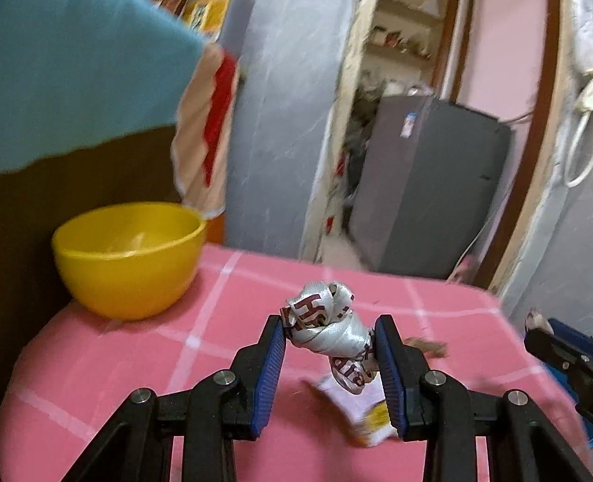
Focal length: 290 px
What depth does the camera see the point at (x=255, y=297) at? 26.2 cm
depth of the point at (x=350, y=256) 148.0 cm
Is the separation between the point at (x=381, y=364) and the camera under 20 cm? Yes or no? yes
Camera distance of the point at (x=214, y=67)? 33.3 cm
